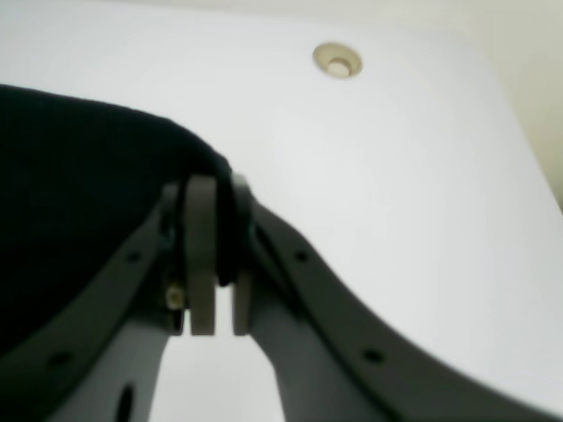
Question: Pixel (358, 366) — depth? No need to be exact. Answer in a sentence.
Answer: Pixel (358, 366) sits about 0.06 metres away.

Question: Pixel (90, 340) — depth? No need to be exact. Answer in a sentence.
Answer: Pixel (90, 340) sits about 0.06 metres away.

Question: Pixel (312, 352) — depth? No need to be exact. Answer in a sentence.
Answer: Pixel (312, 352) sits about 0.07 metres away.

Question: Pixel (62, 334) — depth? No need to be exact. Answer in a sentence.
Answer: Pixel (62, 334) sits about 0.06 metres away.

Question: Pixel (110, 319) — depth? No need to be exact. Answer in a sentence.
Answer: Pixel (110, 319) sits about 0.06 metres away.

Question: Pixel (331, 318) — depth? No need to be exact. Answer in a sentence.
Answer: Pixel (331, 318) sits about 0.07 metres away.

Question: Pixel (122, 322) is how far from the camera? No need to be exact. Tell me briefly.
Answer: Roughly 0.06 metres.

